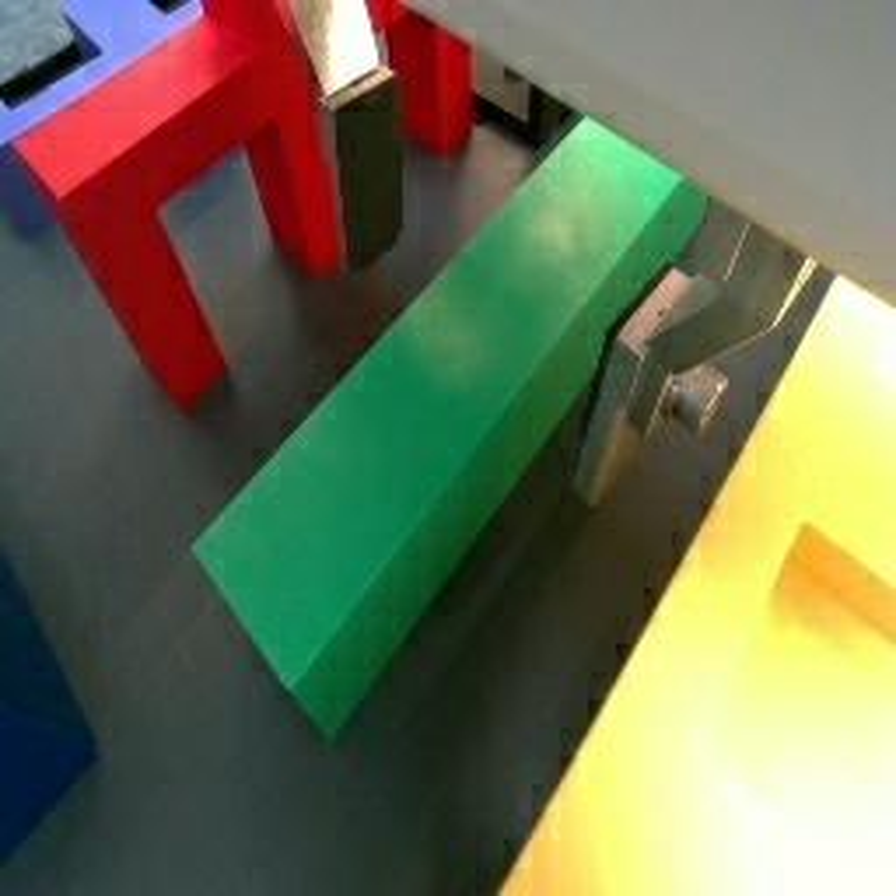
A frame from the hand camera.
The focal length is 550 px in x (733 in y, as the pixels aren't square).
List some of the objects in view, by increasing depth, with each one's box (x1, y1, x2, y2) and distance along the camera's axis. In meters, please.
- yellow block: [504, 280, 896, 896]; 0.092 m
- green rectangular block: [196, 122, 707, 735]; 0.124 m
- red arch block: [18, 0, 340, 406]; 0.140 m
- red arch block: [371, 0, 472, 154]; 0.216 m

